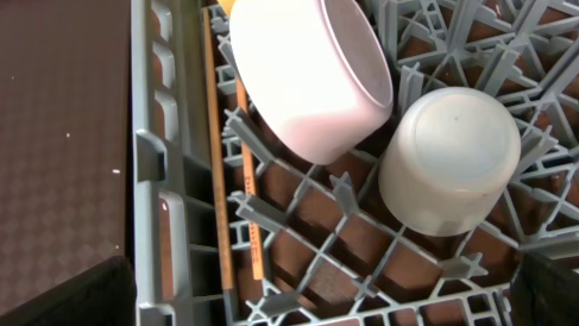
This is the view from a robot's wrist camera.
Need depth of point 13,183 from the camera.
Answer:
14.2 inches
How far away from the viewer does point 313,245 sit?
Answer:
10.4 inches
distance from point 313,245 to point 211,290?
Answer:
3.0 inches
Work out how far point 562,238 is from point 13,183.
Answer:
17.4 inches
